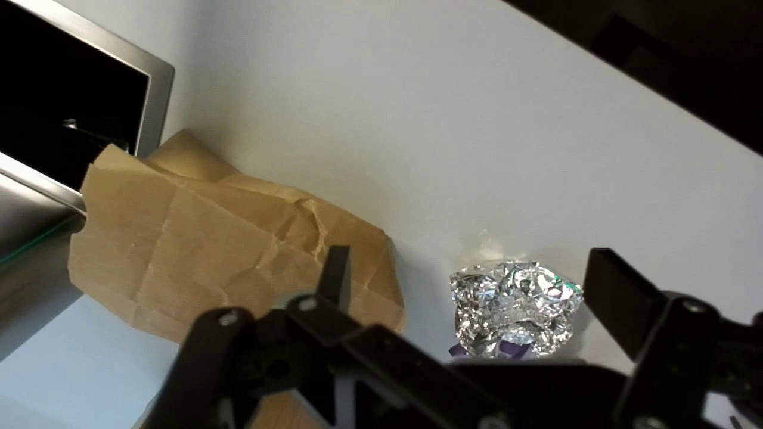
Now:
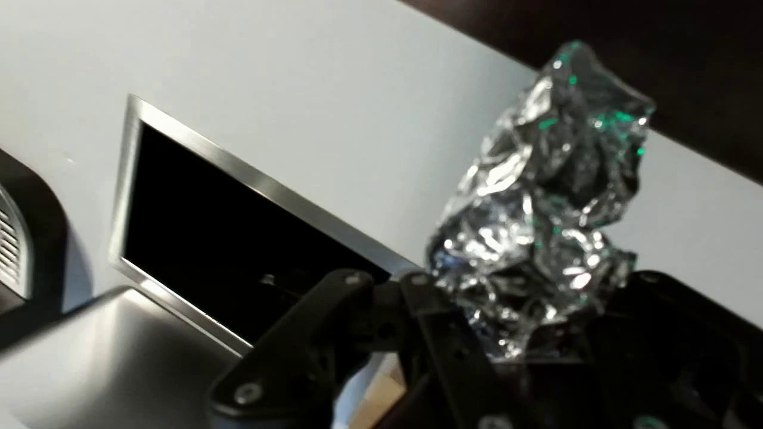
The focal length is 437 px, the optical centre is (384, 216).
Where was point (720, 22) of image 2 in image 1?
out of view
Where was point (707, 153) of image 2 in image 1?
out of view
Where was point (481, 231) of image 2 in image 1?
moved
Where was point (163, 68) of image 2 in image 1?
out of view
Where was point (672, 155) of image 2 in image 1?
out of view
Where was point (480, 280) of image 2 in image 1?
moved
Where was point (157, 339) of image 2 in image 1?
out of view
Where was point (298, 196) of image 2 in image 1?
out of view
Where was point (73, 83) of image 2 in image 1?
out of view
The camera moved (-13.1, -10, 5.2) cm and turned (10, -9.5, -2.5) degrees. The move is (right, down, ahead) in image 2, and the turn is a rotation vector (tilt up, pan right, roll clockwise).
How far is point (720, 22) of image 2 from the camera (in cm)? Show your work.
In image 1: out of view, so can't triangulate
Depth by eye: about 22.0 cm
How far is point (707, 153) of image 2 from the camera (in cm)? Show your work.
In image 1: out of view, so can't triangulate
Depth by eye: about 23.9 cm
